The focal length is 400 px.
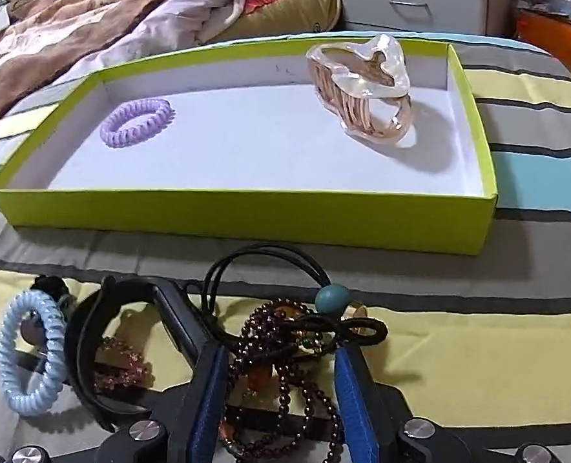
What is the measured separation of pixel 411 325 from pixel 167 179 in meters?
0.152

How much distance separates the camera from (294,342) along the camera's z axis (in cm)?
13.1

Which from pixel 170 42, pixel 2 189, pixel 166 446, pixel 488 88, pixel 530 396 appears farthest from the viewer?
pixel 170 42

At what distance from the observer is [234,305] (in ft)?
0.518

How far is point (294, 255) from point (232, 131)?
106 millimetres

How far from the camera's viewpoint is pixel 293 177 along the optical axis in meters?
0.203

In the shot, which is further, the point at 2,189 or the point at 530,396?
the point at 2,189

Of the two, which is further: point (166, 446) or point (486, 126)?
point (486, 126)

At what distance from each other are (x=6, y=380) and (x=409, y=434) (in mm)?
165

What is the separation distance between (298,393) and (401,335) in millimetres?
43

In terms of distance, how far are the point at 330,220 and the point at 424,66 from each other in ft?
0.508

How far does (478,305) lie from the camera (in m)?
0.140

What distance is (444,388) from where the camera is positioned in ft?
0.400

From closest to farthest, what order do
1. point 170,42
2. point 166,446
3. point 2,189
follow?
point 166,446
point 2,189
point 170,42

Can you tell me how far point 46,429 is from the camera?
0.129m

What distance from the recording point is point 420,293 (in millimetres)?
149

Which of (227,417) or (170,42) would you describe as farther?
(170,42)

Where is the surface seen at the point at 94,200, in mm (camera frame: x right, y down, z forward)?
(-94, -16, 180)

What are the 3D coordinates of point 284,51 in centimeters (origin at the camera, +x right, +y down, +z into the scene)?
(0.0, -12.7, 26.0)

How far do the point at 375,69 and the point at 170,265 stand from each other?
6.36 inches

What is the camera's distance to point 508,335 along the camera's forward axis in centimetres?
12.9

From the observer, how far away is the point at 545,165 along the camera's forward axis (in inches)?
7.28

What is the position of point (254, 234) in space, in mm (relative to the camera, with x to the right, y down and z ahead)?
(-14, 1, 177)
